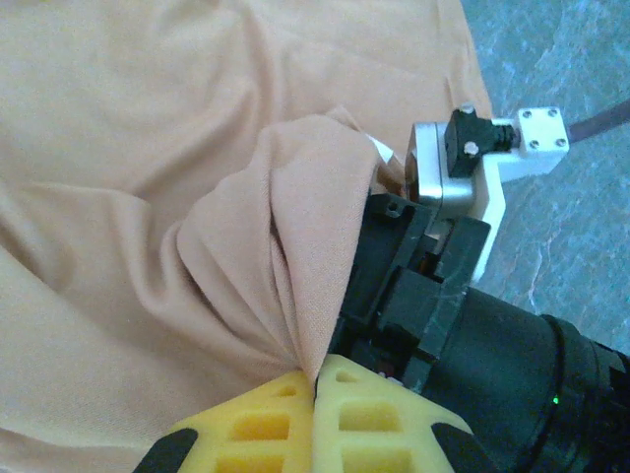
What is the depth value of the shirt @ (148, 148) in mm? Return JSON.
Answer: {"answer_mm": 200}
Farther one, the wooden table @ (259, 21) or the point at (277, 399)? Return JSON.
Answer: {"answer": null}
Next: the point at (311, 292) or the point at (78, 250), which is closer to the camera? Return JSON.
Answer: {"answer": "point at (311, 292)"}
Which is nearest the camera out of the point at (540, 144) and the point at (419, 74)? Return JSON.
Answer: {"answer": "point at (540, 144)"}
